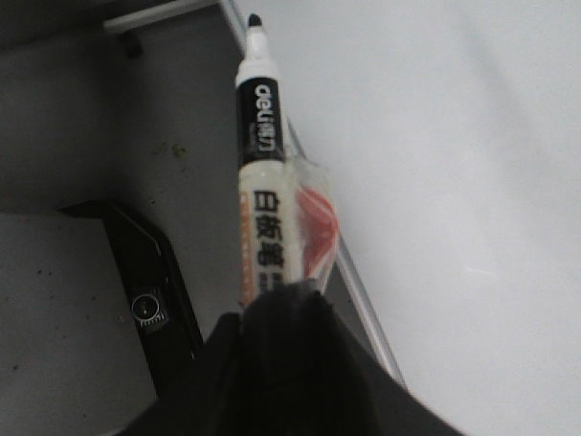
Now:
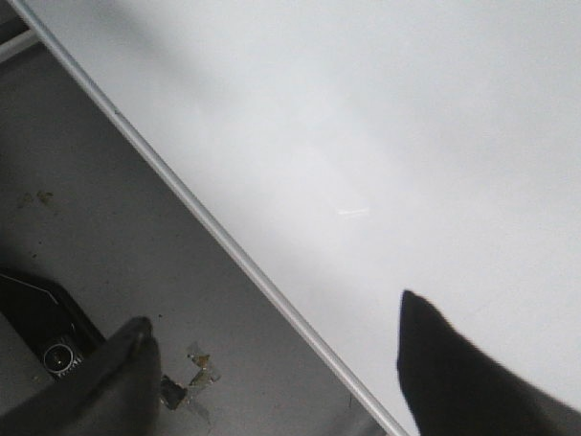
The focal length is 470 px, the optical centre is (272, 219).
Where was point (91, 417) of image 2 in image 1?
on the gripper
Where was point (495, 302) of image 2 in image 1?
out of view
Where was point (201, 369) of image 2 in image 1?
hidden
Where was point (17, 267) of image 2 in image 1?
[135, 208]
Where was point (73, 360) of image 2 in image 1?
[157, 314]
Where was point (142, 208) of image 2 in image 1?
hidden
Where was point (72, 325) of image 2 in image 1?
[166, 280]
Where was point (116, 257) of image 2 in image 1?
[223, 228]
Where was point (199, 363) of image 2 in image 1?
hidden
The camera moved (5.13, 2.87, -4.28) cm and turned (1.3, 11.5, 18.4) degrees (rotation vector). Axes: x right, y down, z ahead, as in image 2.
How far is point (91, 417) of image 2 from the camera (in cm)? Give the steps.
Same point in image 1: it moves with the camera, so can't triangulate
Depth ≈ 7.6 cm
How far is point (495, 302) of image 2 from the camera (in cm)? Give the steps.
Same point in image 1: out of view, so can't triangulate
Depth ≈ 33.8 cm
